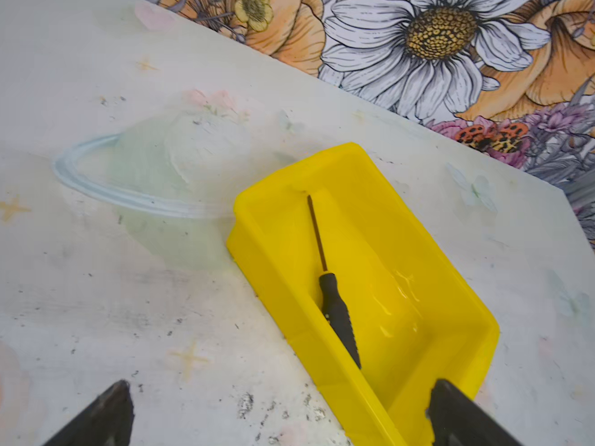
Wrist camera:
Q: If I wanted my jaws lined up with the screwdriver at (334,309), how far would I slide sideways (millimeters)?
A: right by 54 mm
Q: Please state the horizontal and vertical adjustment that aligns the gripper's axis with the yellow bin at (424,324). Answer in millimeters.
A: right by 172 mm / down by 173 mm
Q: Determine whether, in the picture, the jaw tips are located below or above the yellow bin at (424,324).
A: below
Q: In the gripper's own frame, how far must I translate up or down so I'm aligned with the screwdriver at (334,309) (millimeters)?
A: down by 120 mm
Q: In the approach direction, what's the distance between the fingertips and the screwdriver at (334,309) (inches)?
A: about 7.1 in
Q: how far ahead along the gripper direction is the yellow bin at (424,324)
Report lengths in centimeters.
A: about 21.5 cm
